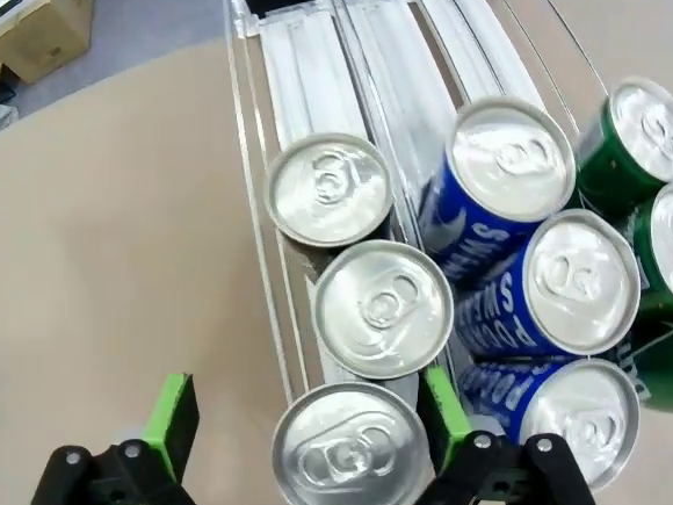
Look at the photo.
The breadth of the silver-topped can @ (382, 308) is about 5.2 cm.
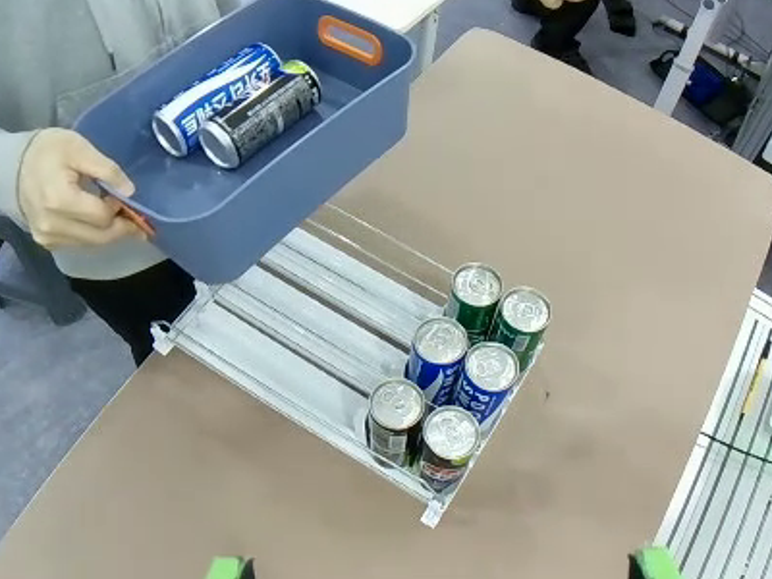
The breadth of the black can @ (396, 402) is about 4.9 cm.
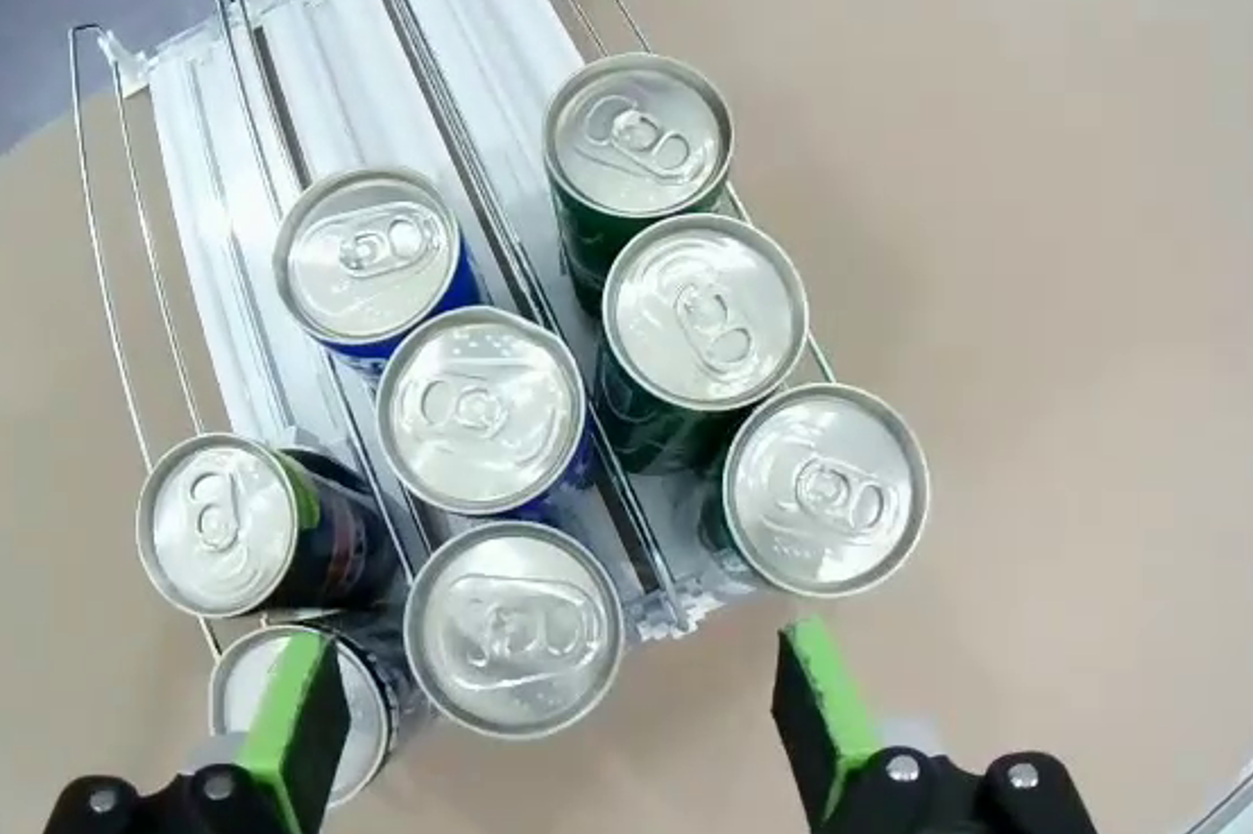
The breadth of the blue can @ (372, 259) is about 4.9 cm.
